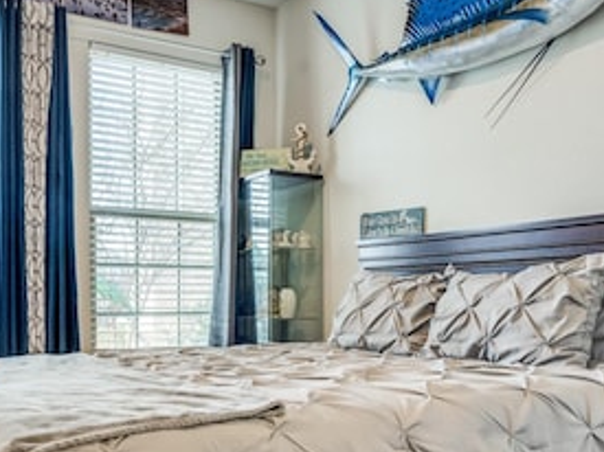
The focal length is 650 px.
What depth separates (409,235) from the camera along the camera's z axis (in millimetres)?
3357

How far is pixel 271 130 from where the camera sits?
4553mm

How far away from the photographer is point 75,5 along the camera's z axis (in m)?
3.75

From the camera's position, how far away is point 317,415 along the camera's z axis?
143cm

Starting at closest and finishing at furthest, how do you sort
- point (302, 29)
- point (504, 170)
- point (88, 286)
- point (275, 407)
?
point (275, 407), point (504, 170), point (88, 286), point (302, 29)

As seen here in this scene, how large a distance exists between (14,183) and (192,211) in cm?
118

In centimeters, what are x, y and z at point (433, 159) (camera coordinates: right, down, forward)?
(63, -32, 343)

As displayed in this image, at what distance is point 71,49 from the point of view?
3734 millimetres

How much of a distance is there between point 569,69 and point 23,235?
2.64m

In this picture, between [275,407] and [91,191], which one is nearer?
[275,407]

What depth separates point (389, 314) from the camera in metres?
2.89

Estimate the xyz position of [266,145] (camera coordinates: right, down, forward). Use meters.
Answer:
(-0.26, -0.53, 4.55)

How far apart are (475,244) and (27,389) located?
2.03 metres

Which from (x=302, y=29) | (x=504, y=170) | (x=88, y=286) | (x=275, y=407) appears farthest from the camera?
(x=302, y=29)

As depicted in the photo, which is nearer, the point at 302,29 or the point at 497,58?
the point at 497,58

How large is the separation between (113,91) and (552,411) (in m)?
3.06

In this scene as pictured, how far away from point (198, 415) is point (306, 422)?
0.81ft

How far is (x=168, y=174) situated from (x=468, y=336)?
7.43 feet

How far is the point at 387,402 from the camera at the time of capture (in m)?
1.58

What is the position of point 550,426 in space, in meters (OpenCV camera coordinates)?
(0.64, 0.53, 1.77)

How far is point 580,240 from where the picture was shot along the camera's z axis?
103 inches

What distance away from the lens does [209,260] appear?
13.8ft
